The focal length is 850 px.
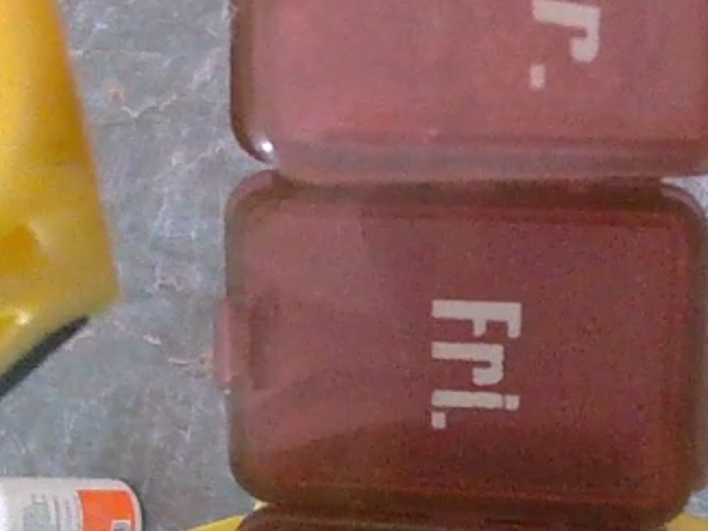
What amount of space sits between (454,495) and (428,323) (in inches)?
0.57

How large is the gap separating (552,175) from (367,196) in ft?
0.047

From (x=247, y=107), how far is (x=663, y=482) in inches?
1.73

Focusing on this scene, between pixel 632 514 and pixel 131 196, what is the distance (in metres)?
0.399

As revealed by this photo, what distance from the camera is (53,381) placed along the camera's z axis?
1.466 ft

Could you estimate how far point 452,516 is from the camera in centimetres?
7.0

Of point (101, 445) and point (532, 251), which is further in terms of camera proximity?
point (101, 445)

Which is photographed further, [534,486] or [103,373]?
[103,373]

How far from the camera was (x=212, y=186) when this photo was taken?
39.7cm

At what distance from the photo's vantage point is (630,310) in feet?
0.208

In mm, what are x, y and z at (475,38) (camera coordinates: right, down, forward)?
(9, -17, 62)

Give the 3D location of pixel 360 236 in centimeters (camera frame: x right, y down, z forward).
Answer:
(0.1, -0.2, 6.7)

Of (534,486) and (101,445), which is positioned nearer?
(534,486)

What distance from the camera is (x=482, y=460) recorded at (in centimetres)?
6.8

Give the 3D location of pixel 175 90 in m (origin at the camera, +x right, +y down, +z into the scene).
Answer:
(-0.087, -0.087, 0.436)

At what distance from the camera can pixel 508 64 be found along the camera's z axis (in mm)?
62

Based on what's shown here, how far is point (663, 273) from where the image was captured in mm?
63

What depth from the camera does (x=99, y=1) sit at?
507 mm

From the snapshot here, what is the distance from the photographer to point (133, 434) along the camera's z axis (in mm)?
394
